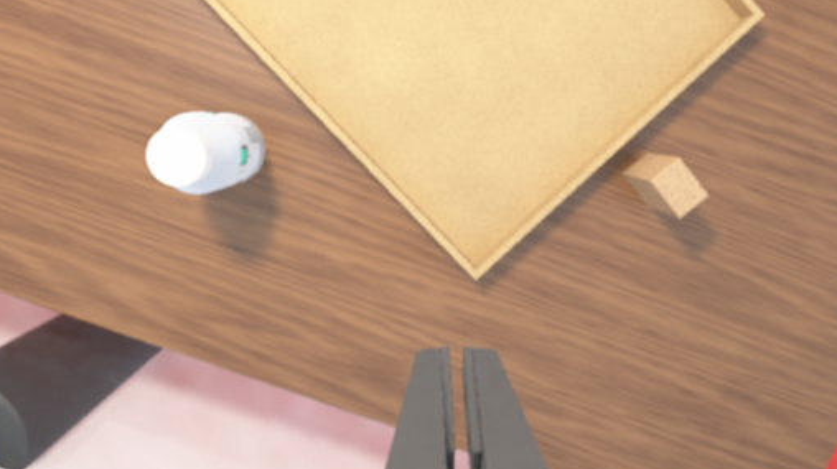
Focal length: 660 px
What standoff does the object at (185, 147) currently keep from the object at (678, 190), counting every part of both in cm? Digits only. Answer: 24
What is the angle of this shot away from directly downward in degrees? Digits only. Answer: 10
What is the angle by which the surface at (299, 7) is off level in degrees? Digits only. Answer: 0
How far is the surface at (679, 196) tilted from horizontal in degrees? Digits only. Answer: 1
